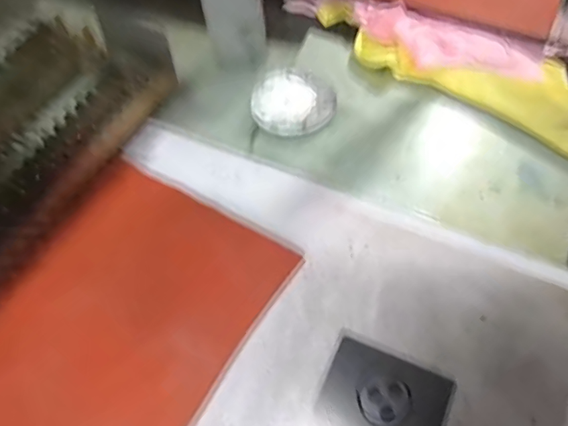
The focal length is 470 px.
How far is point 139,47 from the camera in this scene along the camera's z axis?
1.399ft

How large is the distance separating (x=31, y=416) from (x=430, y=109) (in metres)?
0.426

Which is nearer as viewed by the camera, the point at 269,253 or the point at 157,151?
the point at 269,253

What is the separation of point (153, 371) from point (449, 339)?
223mm

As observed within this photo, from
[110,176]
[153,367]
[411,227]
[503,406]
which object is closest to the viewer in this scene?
[503,406]

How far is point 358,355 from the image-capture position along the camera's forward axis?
1.132ft

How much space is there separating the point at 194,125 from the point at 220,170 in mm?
68

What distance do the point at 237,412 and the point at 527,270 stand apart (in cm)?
24.8

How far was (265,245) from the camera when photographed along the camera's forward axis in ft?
1.289

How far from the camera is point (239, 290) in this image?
37.9 cm

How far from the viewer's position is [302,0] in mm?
533

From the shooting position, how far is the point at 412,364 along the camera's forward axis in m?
0.336

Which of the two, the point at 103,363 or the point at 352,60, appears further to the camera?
the point at 352,60

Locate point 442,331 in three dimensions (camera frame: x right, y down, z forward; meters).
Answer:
(0.118, 0.088, 0.343)

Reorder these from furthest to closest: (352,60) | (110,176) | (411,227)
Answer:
1. (352,60)
2. (110,176)
3. (411,227)

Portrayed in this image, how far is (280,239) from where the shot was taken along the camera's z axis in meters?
0.393

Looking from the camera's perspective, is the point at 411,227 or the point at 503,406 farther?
the point at 411,227

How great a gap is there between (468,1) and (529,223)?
25.2 centimetres

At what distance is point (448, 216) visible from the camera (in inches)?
15.64

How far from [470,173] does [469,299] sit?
12.7 centimetres

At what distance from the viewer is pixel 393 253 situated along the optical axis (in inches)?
14.97

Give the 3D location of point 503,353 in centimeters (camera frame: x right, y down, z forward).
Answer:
(15.9, 10.1, 33.0)

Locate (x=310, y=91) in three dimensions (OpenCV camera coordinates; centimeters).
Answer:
(2.7, -12.5, 47.9)
